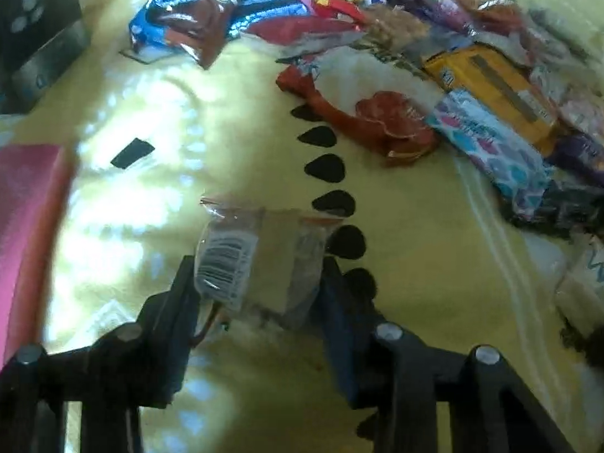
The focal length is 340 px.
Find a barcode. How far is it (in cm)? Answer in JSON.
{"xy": [226, 260], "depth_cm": 10.1}
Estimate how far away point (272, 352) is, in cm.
10.4
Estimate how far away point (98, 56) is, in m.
0.207
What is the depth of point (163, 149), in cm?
15.8
